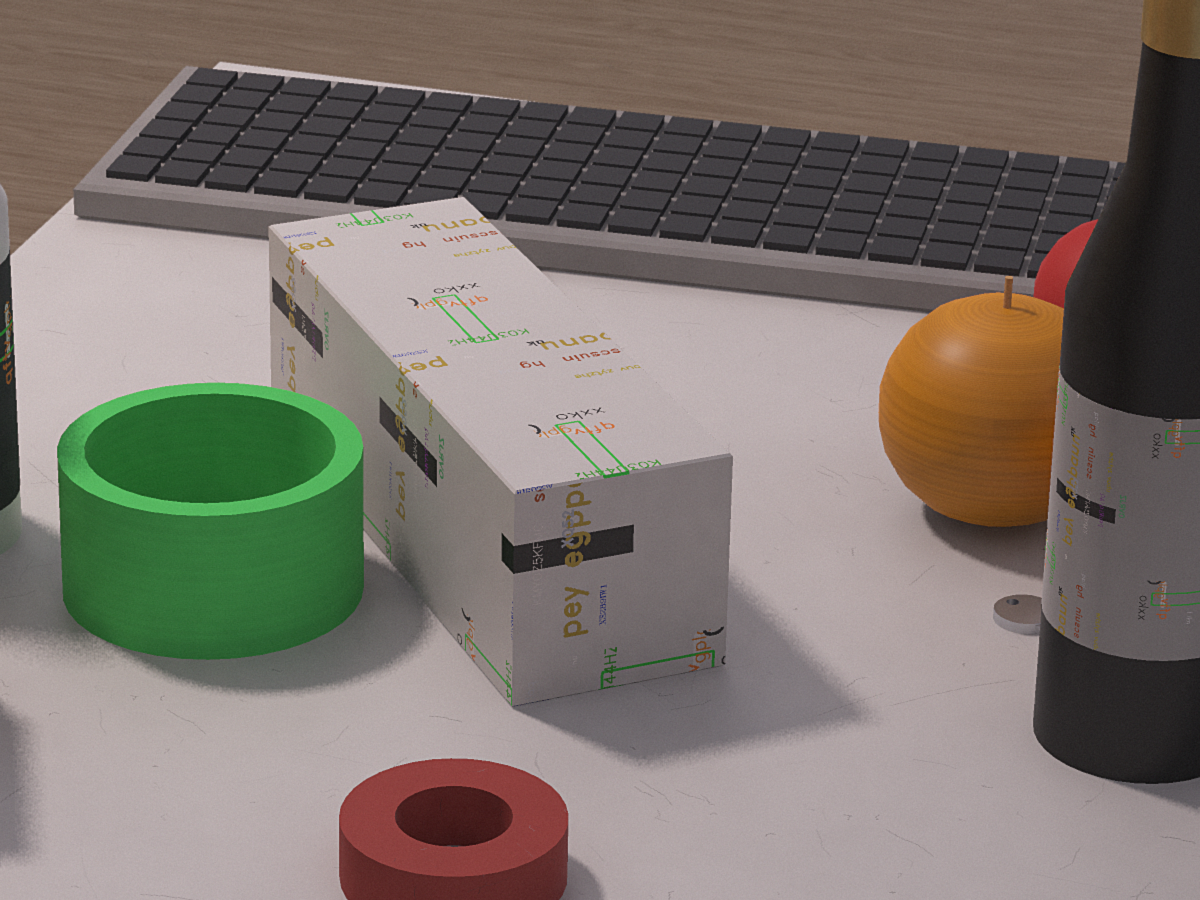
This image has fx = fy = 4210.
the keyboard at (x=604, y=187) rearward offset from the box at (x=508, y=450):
0.32 m
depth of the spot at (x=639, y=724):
1.22 m
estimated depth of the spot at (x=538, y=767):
1.20 m
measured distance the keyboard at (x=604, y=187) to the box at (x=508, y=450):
0.34 m
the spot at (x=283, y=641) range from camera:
1.26 m
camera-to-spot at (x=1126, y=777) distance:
1.20 m
